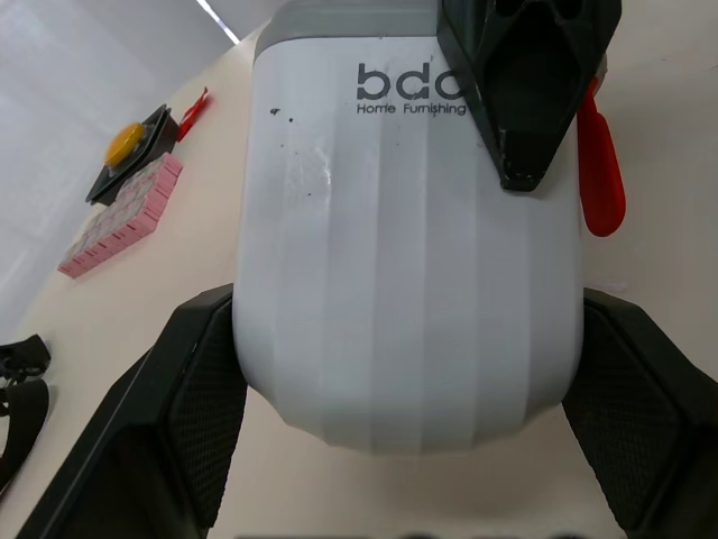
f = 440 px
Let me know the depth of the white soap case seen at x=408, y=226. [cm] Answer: Approx. 7.1 cm
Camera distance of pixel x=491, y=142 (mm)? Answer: Approx. 71 mm
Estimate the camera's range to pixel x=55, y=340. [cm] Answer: Approx. 44.3 cm
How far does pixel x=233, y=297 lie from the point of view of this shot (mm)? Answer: Approx. 78 mm
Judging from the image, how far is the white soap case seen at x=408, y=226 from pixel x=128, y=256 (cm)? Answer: Approx. 43.4 cm
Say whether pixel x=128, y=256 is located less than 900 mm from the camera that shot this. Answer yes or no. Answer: Yes
